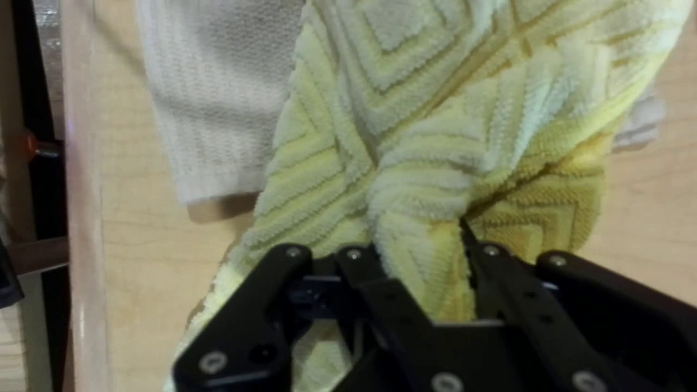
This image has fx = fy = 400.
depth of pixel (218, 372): 3.1 inches
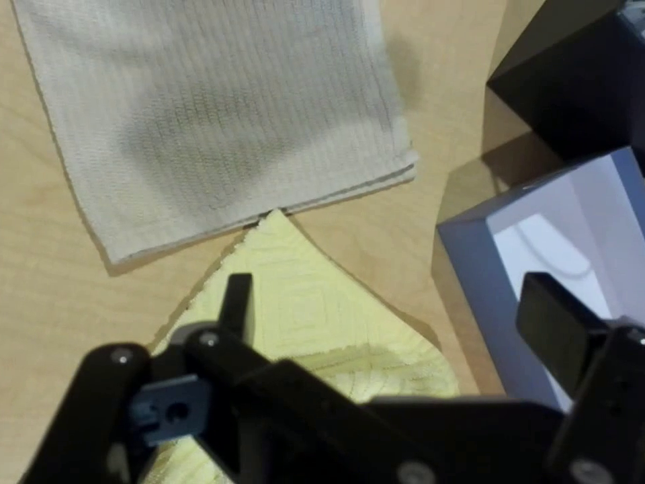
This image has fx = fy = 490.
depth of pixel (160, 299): 11.4 inches
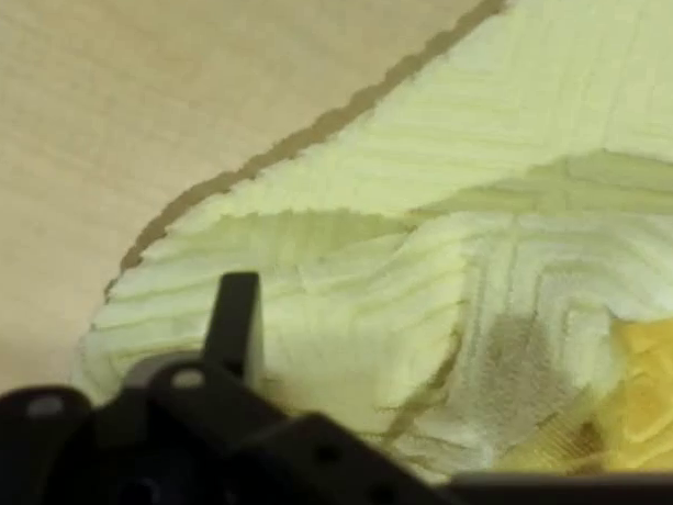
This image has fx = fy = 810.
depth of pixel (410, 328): 10.8 inches
